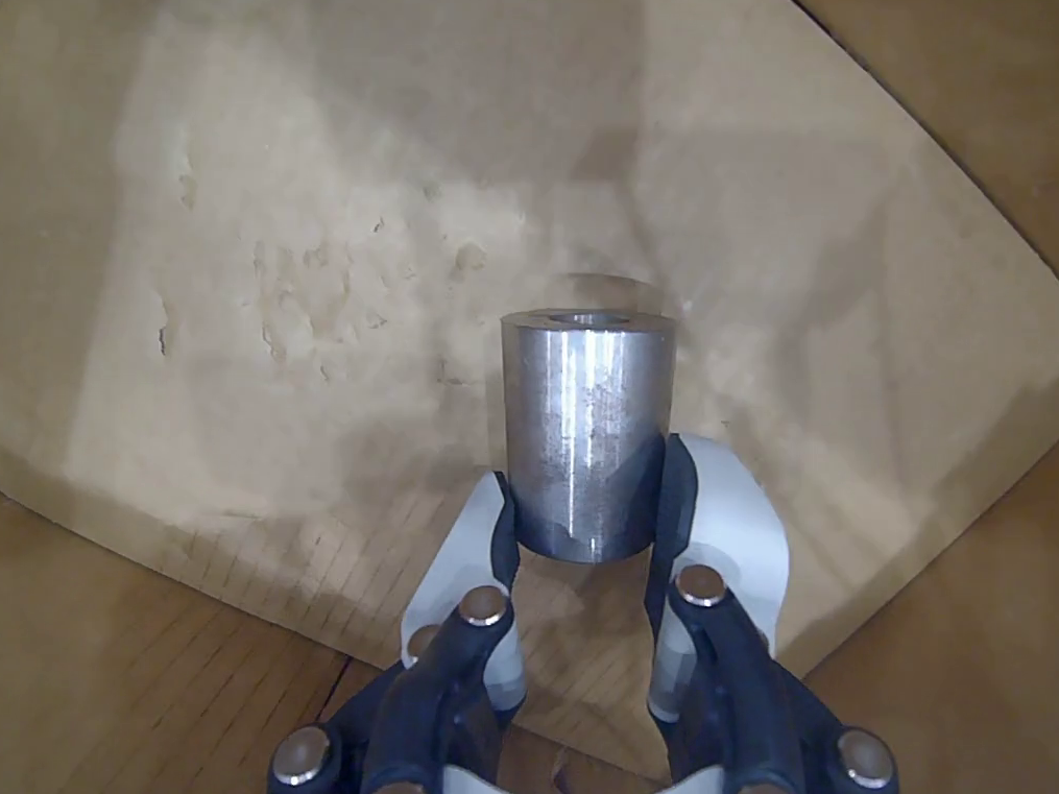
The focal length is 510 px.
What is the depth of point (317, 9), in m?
0.097
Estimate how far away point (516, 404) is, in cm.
10.7
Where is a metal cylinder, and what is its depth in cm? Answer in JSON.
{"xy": [585, 375], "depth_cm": 9.9}
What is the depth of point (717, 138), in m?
0.111
